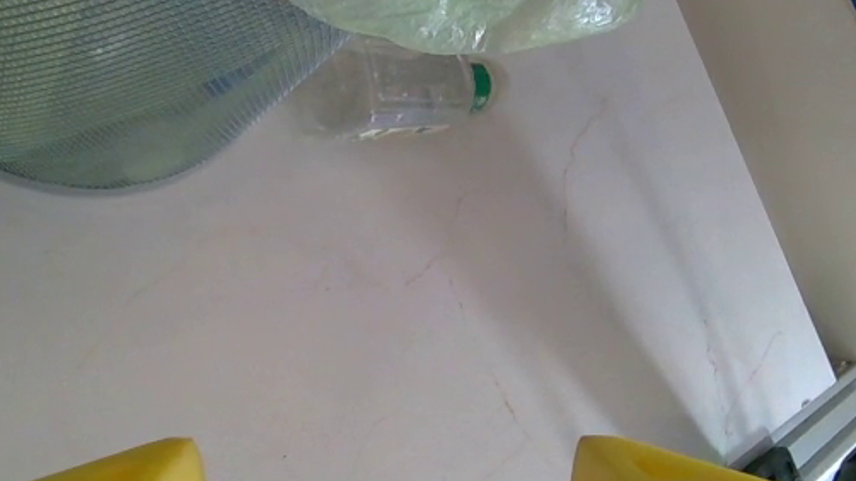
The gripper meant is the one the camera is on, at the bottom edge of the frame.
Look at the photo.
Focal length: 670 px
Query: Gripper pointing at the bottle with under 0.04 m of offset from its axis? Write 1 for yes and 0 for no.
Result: 1
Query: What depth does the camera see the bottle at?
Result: 0.381 m
